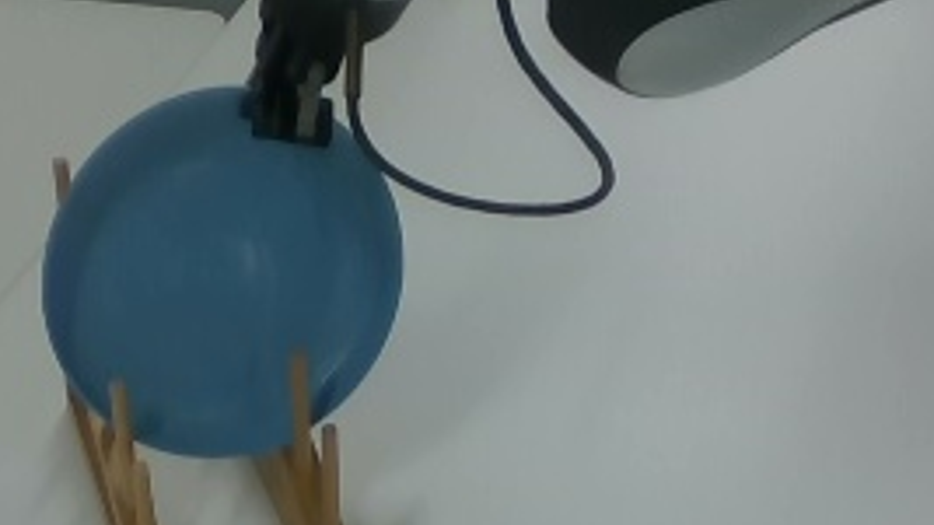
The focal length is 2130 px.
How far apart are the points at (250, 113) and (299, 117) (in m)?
0.101
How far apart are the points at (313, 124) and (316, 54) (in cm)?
3.5
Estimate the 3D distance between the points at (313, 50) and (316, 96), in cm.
2.6
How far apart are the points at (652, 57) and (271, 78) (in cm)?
27.0
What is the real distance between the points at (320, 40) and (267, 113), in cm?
6.8
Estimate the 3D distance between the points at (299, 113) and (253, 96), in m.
0.085
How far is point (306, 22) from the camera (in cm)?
96.6
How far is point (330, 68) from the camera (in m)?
0.994
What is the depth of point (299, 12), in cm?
96.1
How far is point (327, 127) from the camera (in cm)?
100.6
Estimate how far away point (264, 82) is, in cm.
105.3
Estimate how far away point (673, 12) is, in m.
0.802
